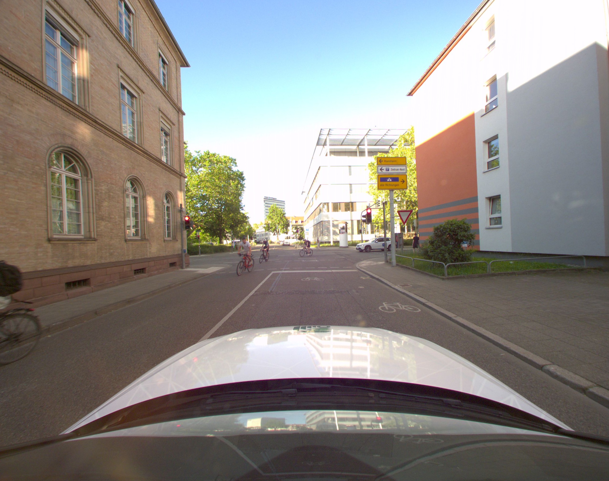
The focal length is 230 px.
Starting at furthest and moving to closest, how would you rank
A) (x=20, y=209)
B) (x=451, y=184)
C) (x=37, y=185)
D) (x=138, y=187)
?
1. (x=451, y=184)
2. (x=138, y=187)
3. (x=37, y=185)
4. (x=20, y=209)

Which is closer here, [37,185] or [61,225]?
[37,185]

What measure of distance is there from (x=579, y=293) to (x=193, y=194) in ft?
103

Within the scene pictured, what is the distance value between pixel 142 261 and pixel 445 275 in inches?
492

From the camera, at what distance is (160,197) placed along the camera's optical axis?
40.0ft

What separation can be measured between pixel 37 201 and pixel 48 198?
0.94 ft

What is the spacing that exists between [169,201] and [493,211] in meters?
17.7

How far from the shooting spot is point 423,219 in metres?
16.5

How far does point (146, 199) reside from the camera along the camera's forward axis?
35.8 feet

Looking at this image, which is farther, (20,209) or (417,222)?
(417,222)

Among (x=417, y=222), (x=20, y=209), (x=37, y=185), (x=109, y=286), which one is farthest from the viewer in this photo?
(x=417, y=222)

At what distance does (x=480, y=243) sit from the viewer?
11.7 meters

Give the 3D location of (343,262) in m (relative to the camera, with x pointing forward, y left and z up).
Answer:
(15.13, -2.30, -1.52)

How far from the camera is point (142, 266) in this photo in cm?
1027

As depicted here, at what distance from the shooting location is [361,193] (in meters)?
47.9

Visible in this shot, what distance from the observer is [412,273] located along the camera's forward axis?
914cm

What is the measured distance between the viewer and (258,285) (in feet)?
25.7

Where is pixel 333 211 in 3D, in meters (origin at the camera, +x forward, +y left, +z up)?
(52.02, -5.69, 6.36)

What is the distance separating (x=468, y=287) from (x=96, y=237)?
1198 centimetres

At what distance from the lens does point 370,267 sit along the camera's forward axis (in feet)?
38.0

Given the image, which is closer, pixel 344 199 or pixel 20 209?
pixel 20 209

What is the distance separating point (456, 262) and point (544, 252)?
3.59 metres

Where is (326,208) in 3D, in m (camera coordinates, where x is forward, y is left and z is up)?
(47.92, -3.80, 6.26)
